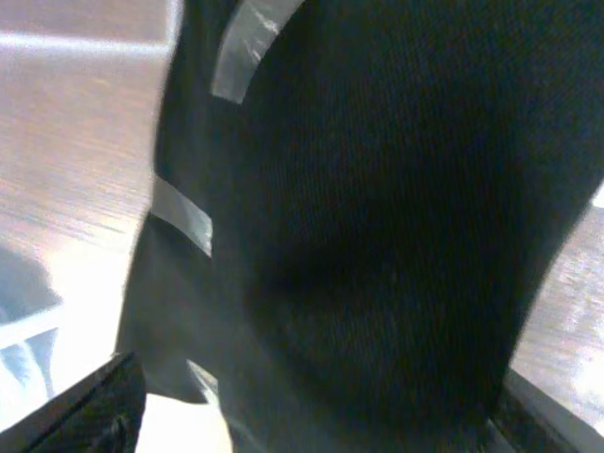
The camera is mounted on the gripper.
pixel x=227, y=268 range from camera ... 16.6 centimetres.
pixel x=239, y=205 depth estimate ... 16.0 centimetres.
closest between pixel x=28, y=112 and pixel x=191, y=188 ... Pixel x=191, y=188.
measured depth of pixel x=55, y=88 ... 20.1 centimetres.
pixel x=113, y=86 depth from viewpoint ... 18.9 centimetres.
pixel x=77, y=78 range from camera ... 19.5 centimetres.
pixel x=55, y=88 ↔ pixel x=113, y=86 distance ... 3.8 centimetres.
